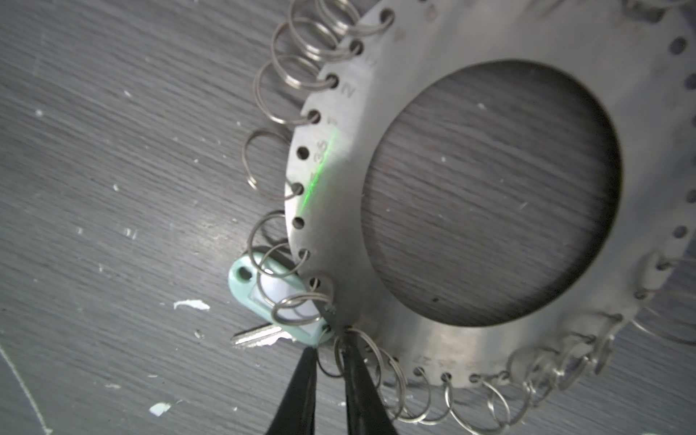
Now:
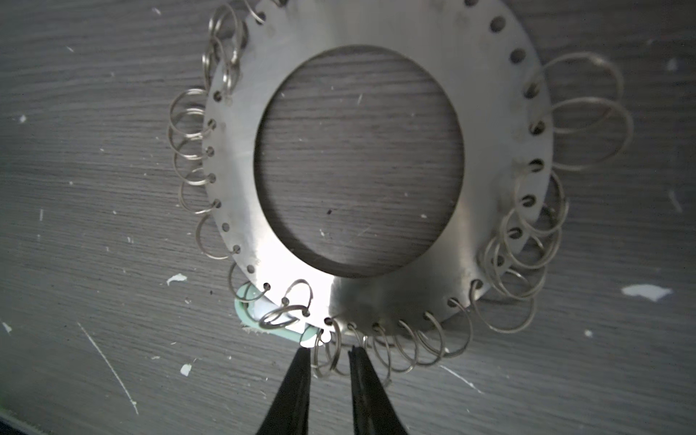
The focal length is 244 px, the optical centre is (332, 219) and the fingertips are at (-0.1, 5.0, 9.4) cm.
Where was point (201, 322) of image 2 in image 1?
[209, 362]
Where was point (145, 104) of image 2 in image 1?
[237, 71]
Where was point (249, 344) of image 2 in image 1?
[269, 401]
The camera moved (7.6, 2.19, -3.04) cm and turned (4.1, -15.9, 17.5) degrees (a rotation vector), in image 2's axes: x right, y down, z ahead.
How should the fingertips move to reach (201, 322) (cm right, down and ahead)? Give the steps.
Match in image 1: (209, 362)
Lens distortion: small
Corrected for the turn = (209, 362) rotated by (-4.1, 15.9, -17.5) degrees = (329, 395)
Parallax in x = 329 − 201 = 128 px
Pixels from centre = 329 − 332 = -3 px
Depth = (focal length × move right − pixels from centre × move ahead) ÷ parallax = (244 × 7.6 − (-3) × (-3.04)) ÷ 128 = (1854.4 − 9.12) ÷ 128 = 1845.28 ÷ 128 = 14.4 cm
Right of the camera ≈ -7.7 cm
Down from the camera ≈ 5.7 cm
From the fingertips = (right, down, depth) − fingertips = (-7.7, 5.7, 14.4) − (-0.1, 5.0, 9.4) = (-7.6, 0.7, 5.0) cm
Between the fingers? no
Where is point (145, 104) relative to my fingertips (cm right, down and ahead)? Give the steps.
Match in image 1: (237, 71)
Lens distortion: small
Corrected for the turn = (237, 71) rotated by (-4.1, 15.9, -17.5) degrees = (278, 126)
Parallax in x = 278 − 145 = 133 px
Pixels from centre = 278 − 332 = -54 px
Depth = (focal length × move right − pixels from centre × move ahead) ÷ parallax = (244 × 7.6 − (-54) × (-3.04)) ÷ 133 = (1854.4 − 164.16) ÷ 133 = 1690.24 ÷ 133 = 12.7 cm
Right of the camera ≈ -9.8 cm
Down from the camera ≈ -5.6 cm
From the fingertips = (right, down, depth) − fingertips = (-9.8, -5.6, 12.7) − (-0.1, 5.0, 9.4) = (-9.7, -10.6, 3.3) cm
Between the fingers? no
